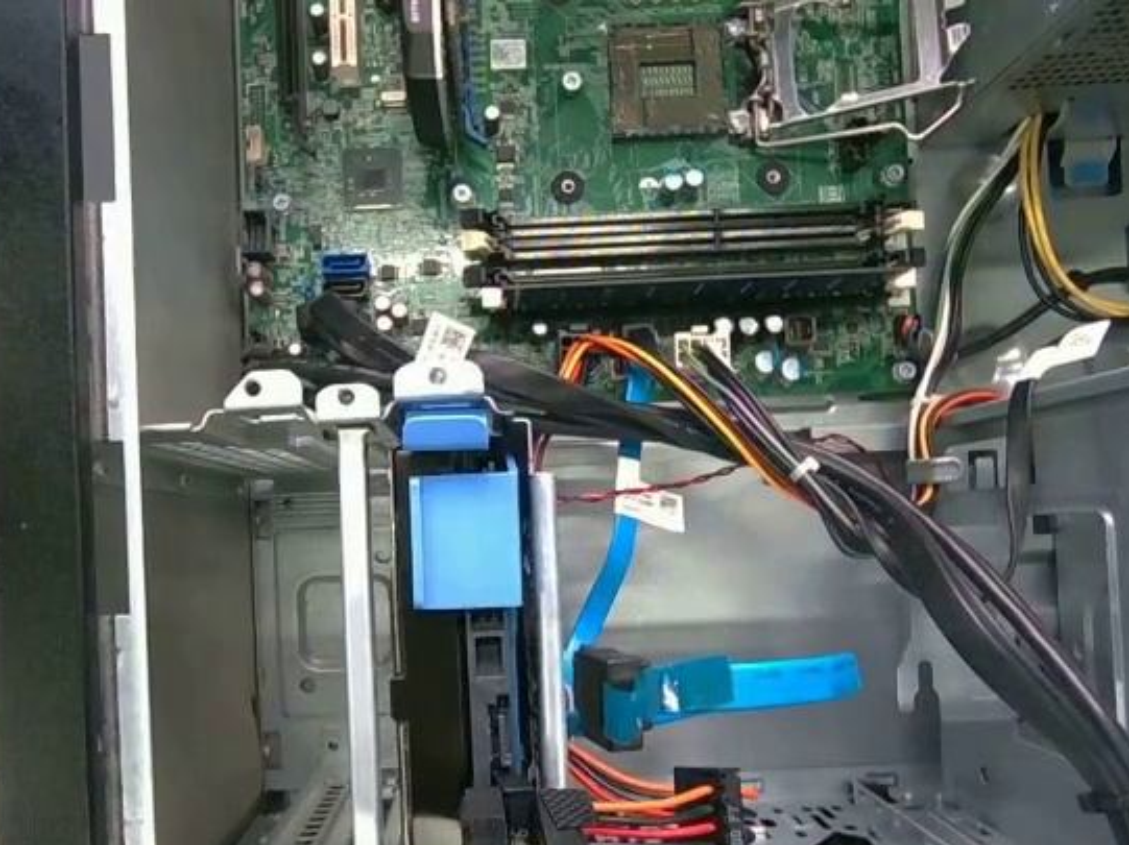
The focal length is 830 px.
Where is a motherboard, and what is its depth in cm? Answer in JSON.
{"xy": [537, 172], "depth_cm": 30.5}
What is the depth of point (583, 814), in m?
0.142
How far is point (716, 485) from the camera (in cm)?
31.9
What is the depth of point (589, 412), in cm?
24.2
